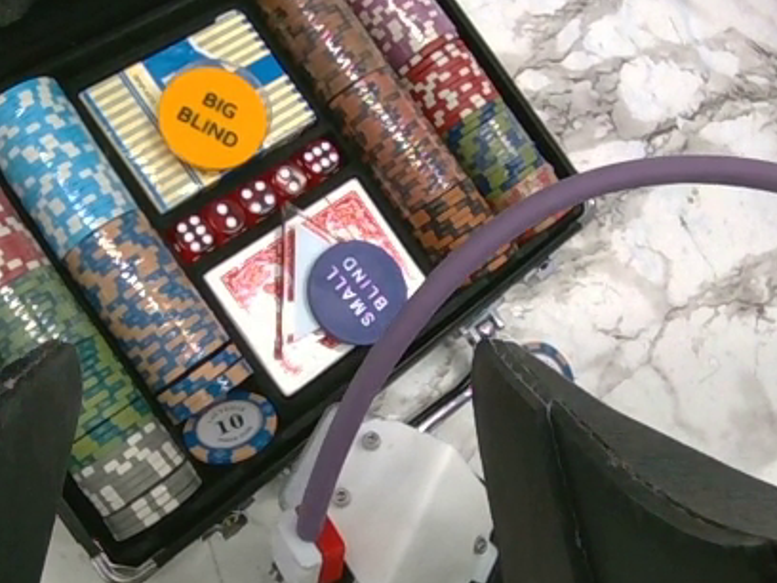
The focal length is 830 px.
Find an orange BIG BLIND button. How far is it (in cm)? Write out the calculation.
Location: (214, 109)
Edges: (159, 119), (267, 119)
Apparent size = 267 − 159 = 108 px
Actual size ≈ 4.8 cm
Depth = focal length × actual size / apparent size = 830 × 4.8 / 108 = 36.9 cm
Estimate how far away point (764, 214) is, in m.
0.514
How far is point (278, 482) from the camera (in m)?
0.375
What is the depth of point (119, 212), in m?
0.335
